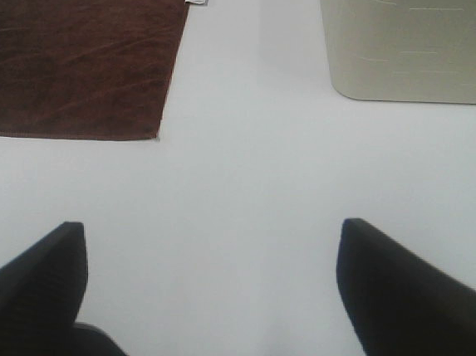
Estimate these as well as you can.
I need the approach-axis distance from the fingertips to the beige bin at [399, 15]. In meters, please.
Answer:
Something like 0.286 meters.
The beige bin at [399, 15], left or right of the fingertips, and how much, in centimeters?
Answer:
I'd say 17.4 centimeters to the right.
